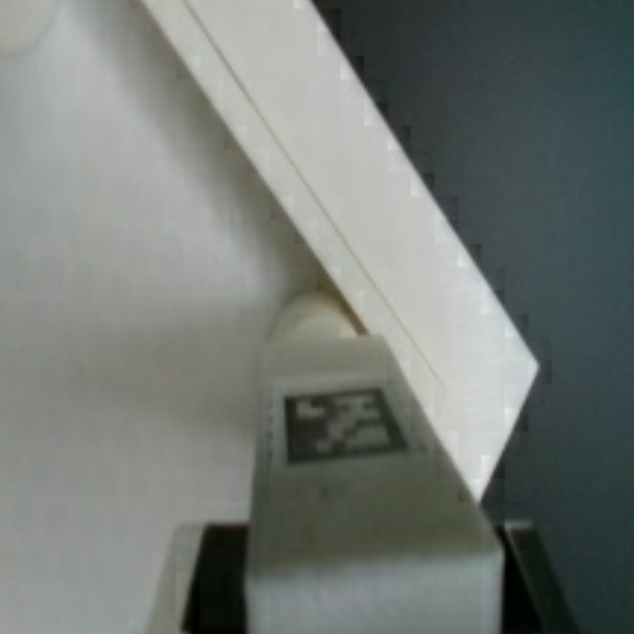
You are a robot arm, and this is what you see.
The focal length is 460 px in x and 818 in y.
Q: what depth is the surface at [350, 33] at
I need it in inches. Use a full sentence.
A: The surface at [350, 33] is at a depth of 5.8 inches.
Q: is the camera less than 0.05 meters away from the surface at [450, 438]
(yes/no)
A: No.
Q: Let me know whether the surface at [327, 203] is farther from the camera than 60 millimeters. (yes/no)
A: Yes.
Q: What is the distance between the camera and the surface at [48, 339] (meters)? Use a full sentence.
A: Measured from the camera, the surface at [48, 339] is 0.144 meters away.
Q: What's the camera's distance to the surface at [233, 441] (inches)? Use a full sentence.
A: Along the camera's viewing axis, the surface at [233, 441] is 6.0 inches out.
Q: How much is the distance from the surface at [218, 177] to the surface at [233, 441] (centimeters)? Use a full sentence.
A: From the surface at [218, 177] to the surface at [233, 441] it is 4.8 centimeters.
